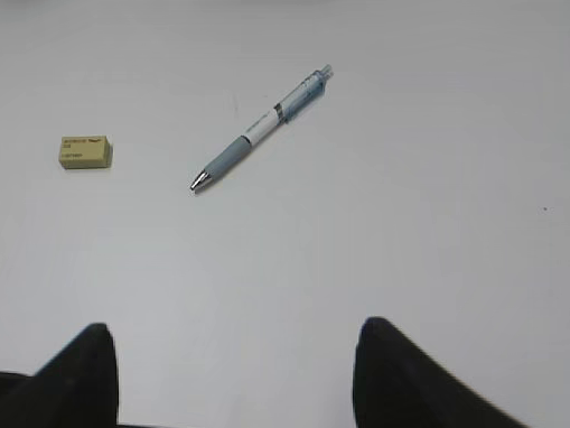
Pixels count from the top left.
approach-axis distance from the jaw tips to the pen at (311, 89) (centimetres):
31.5
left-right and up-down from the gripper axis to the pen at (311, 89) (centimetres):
right 6.0 / up 1.3
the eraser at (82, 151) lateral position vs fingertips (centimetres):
left 10.4
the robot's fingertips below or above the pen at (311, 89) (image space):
below
